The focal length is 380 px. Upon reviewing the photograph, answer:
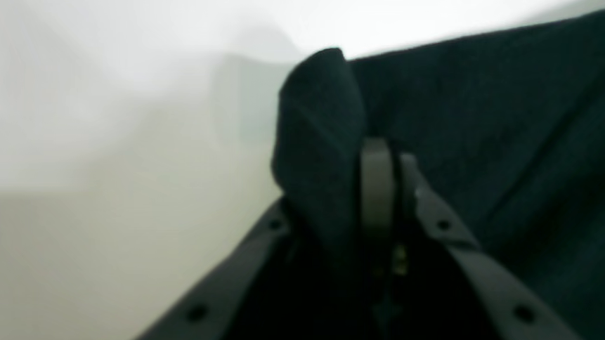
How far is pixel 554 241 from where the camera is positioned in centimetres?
13.6

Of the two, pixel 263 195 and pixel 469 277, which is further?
pixel 263 195

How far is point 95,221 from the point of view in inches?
5.17

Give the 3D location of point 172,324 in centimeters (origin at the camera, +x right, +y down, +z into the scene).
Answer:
(-2.1, 2.6, 6.7)

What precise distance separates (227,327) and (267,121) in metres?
0.080

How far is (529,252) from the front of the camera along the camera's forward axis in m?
0.136

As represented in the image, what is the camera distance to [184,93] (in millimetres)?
132

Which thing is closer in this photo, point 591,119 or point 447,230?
point 447,230

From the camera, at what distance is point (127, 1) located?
0.134 meters

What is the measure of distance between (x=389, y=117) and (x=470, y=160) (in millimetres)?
35

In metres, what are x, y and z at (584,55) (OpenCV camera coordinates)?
(0.114, -0.047, 0.141)

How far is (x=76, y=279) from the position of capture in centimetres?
13.1

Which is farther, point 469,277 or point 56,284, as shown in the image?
point 56,284

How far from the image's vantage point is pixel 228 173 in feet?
0.431

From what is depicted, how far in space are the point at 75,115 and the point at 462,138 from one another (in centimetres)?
13.0

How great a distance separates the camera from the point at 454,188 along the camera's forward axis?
137 millimetres

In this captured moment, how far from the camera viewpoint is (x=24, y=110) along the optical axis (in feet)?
0.433

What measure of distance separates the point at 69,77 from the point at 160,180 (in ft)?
0.137

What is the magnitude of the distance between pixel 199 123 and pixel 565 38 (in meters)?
0.143

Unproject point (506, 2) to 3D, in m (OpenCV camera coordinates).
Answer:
(0.077, -0.064, 0.137)

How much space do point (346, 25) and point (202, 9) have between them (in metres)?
0.047
